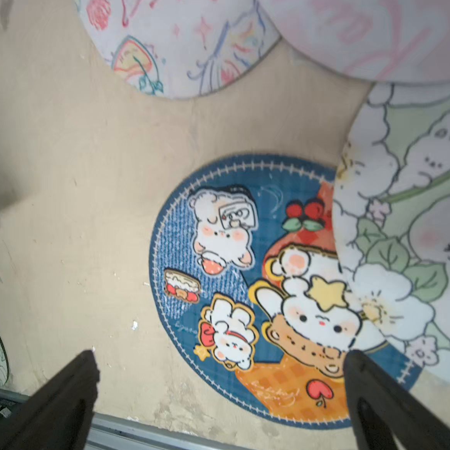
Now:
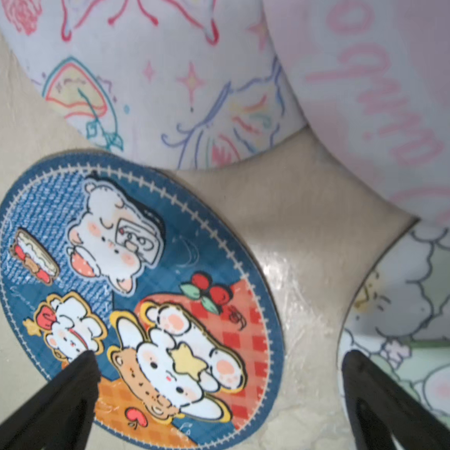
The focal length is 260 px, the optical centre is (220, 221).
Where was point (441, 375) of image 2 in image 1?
[420, 223]
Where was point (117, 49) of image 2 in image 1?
[156, 21]
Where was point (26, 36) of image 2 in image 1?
[101, 31]
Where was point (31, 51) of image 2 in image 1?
[104, 39]
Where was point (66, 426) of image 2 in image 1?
on the gripper
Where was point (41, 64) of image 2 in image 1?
[110, 47]
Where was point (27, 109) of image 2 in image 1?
[101, 80]
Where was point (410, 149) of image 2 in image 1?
[354, 32]
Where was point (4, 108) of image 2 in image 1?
[87, 83]
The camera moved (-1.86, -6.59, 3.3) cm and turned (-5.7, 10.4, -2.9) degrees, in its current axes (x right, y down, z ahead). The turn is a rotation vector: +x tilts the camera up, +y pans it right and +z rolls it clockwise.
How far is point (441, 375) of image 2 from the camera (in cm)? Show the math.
Same point in image 1: (420, 223)
Lens distortion: small, but non-square pixels can throw off triangulation
Depth by eye ~ 10.4 cm
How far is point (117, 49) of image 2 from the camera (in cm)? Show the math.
Same point in image 1: (156, 21)
Lens distortion: small, but non-square pixels can throw off triangulation
Depth by eye ~ 10.1 cm
